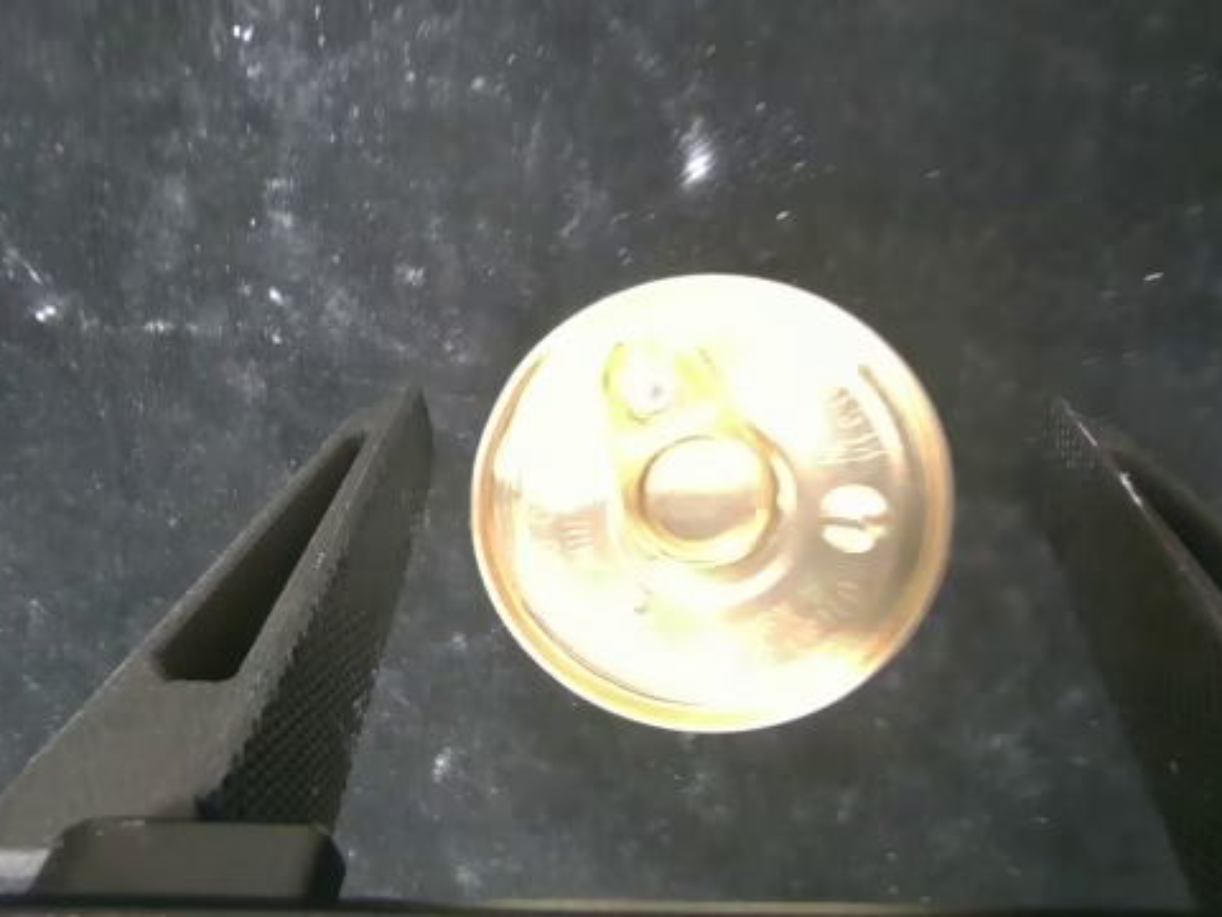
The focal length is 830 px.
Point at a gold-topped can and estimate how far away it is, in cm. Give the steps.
Position in the image: (711, 475)
Edge pixels: (472, 503), (953, 503)
Size in the image = 953 - 472 = 481 px
Physical size: about 6.6 cm
Distance from the camera = focal length * physical size / size in the image = 830 * 6.6 / 481 = 11.4 cm
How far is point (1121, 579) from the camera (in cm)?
10.4
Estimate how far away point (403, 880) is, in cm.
17.6
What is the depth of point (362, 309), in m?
0.143
